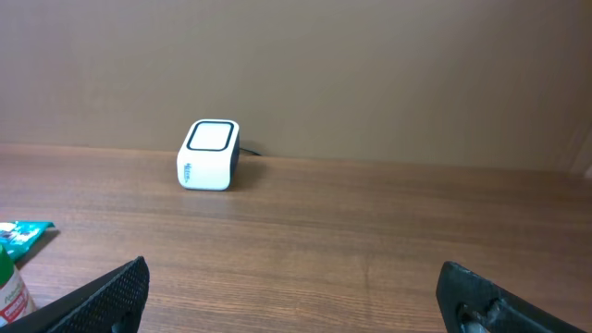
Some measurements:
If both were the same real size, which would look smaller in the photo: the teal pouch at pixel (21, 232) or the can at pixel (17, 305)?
the teal pouch
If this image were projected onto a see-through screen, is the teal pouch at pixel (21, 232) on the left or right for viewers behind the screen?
right
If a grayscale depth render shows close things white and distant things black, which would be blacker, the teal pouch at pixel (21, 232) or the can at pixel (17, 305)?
the teal pouch
